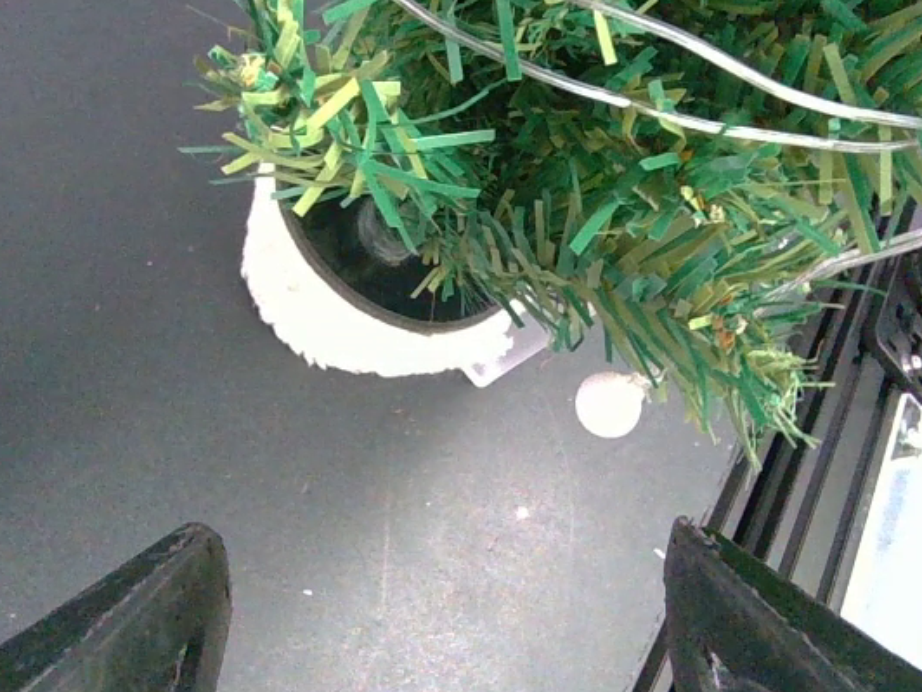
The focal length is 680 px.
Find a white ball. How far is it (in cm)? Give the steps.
Position in the image: (609, 396)
Edge pixels: (604, 437), (614, 372)
Span in pixels = sqrt((614 - 604)^2 + (437 - 372)^2) = 66 px
Actual span ≈ 3.3 cm
Distance = focal length * actual span / span in pixels = 680 * 3.3 / 66 = 34.0 cm
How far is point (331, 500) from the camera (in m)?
0.26
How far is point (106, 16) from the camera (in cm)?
27.3
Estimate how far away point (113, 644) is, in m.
0.06
